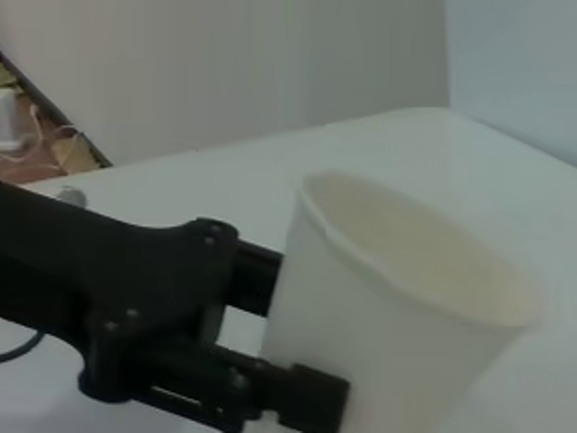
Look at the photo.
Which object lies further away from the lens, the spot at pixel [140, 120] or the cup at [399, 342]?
the spot at pixel [140, 120]
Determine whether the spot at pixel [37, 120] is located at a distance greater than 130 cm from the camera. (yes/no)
yes
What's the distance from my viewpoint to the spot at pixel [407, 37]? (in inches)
40.8 in
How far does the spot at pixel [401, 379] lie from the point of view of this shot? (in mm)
341 mm
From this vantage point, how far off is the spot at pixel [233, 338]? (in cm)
54.2 cm
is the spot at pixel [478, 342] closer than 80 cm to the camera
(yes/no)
yes
